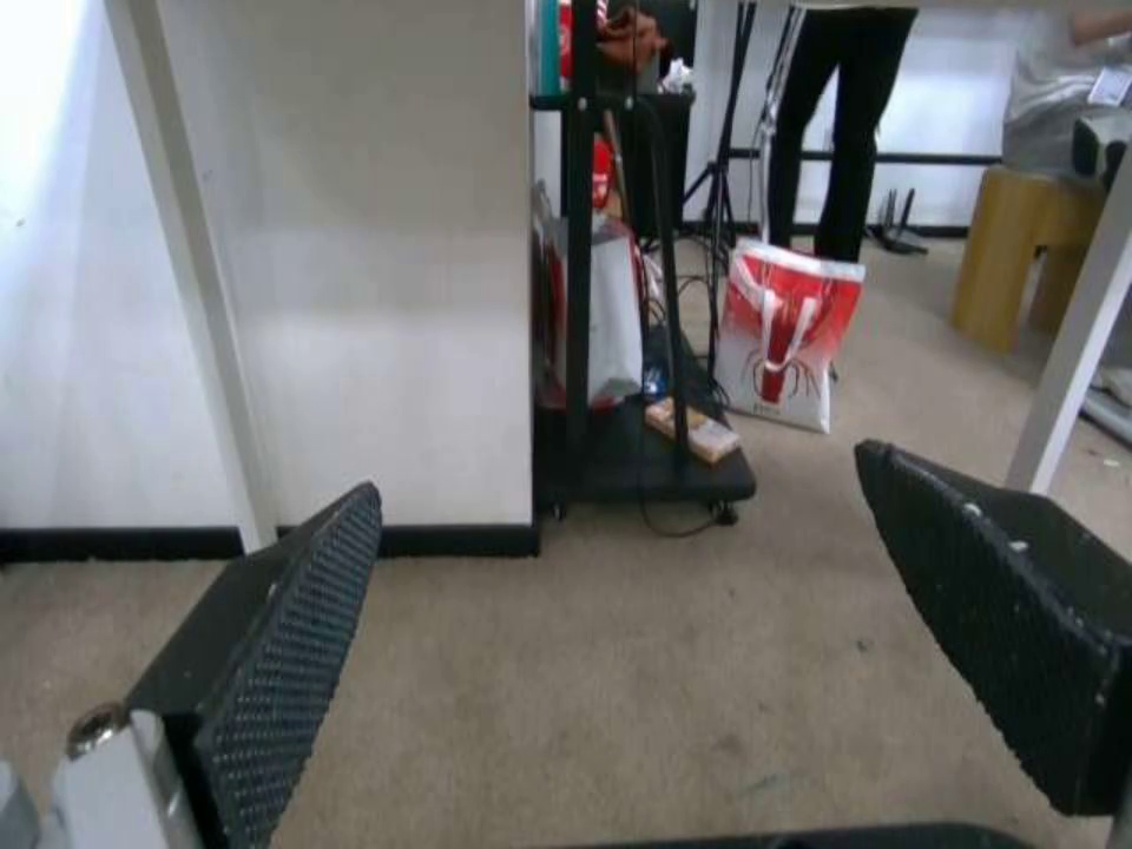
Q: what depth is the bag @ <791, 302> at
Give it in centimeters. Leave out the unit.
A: 129.6
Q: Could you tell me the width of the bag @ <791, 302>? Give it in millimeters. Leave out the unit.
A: 260
